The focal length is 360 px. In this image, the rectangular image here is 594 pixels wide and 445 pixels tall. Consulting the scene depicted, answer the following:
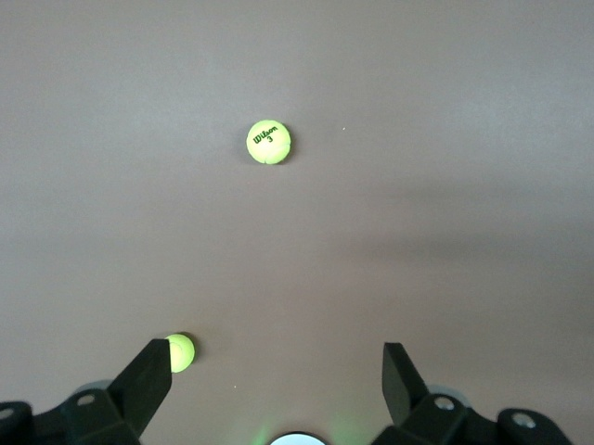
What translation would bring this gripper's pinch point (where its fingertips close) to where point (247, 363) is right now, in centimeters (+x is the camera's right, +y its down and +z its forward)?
(-9.1, 20.4, 53.0)

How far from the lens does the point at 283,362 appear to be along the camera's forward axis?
0.690m

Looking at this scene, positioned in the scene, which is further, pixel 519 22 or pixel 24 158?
pixel 24 158

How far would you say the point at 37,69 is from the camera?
0.592 m

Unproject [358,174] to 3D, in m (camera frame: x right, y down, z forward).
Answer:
(0.099, -0.087, 0.606)

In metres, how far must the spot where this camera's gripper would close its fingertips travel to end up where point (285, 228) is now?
0.471

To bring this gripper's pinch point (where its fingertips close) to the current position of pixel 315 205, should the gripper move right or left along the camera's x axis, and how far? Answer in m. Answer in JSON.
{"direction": "right", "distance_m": 0.036}

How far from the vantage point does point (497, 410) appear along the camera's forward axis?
0.689 metres

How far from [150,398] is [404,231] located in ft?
1.795

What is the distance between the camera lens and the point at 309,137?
1.954 ft

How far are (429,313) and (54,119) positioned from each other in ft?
2.432

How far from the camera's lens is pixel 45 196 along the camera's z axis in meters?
0.639

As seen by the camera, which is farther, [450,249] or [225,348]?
[225,348]

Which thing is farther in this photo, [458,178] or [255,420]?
[255,420]

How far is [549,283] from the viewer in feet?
2.068

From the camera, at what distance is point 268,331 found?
0.677 metres

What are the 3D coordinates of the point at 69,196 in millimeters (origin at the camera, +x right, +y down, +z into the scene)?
(-412, -54, 637)

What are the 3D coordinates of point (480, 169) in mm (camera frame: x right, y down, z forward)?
(299, -95, 594)

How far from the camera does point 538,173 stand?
0.592 m

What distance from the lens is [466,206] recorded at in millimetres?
609

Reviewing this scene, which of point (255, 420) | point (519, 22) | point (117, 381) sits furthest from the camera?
point (255, 420)

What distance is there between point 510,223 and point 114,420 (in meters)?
0.663

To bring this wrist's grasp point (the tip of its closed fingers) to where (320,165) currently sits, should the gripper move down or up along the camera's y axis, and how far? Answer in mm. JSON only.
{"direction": "up", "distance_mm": 165}

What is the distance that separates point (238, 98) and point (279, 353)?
0.468 meters

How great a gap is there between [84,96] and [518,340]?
2.876ft

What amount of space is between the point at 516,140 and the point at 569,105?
0.093m

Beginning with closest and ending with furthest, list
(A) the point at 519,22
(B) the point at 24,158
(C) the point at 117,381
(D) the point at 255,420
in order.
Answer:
(C) the point at 117,381 → (A) the point at 519,22 → (B) the point at 24,158 → (D) the point at 255,420
